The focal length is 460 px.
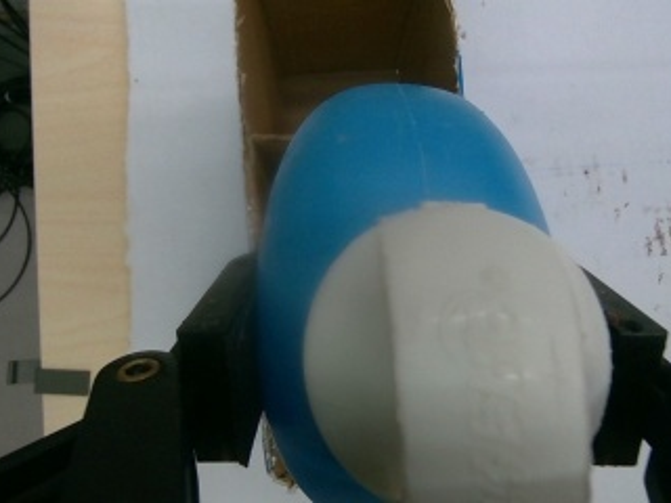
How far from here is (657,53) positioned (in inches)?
14.25

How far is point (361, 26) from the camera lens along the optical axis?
295 mm

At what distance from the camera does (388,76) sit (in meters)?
0.356

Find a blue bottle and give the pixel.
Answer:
(382, 198)

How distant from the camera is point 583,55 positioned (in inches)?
14.32

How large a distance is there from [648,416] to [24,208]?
49.48 inches

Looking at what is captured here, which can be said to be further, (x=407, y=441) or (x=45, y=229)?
(x=45, y=229)

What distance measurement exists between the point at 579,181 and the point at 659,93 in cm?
10.0

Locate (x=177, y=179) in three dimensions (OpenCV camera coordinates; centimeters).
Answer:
(-12.9, -5.9, 37.8)

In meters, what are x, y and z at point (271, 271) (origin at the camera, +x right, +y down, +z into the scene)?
(-0.011, 0.004, 0.081)

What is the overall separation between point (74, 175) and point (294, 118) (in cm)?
19.4

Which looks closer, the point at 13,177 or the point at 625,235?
the point at 625,235

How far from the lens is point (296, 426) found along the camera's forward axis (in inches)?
3.00

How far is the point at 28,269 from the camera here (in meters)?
1.060

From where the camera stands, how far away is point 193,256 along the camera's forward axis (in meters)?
0.375

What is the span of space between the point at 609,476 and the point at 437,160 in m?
0.392

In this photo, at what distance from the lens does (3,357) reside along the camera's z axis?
3.484ft

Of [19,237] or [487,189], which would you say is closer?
[487,189]
